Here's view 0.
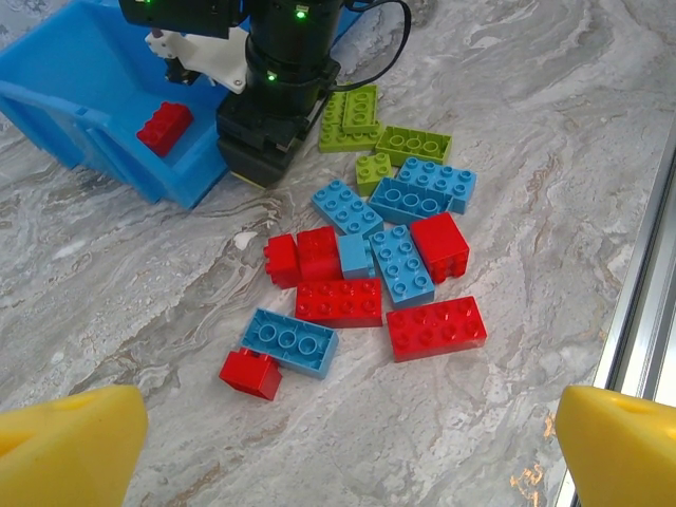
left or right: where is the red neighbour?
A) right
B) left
A
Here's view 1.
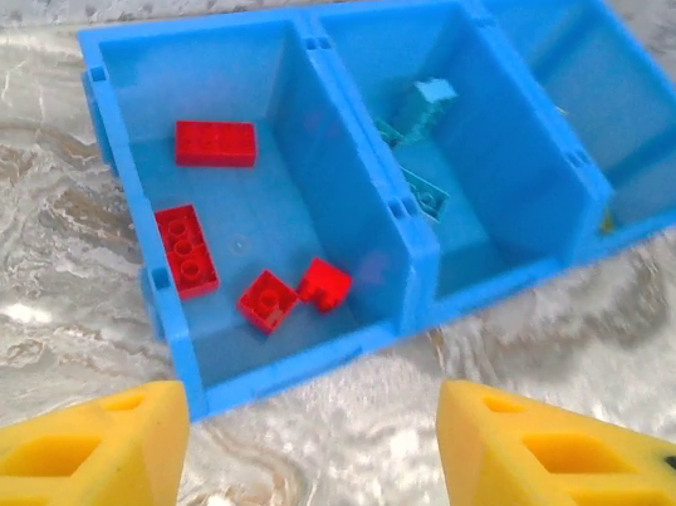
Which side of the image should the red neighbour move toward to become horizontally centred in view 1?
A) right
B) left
A
